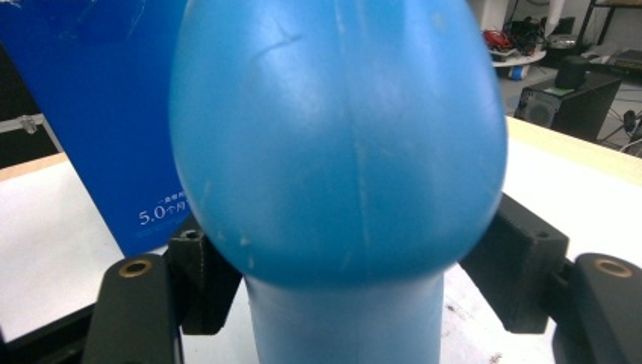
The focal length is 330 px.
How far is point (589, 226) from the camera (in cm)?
22.9
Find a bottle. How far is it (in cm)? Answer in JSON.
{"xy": [341, 152], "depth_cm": 4.7}
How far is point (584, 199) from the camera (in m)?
0.253
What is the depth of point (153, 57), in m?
0.184
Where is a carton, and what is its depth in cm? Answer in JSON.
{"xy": [98, 113], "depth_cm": 18.3}
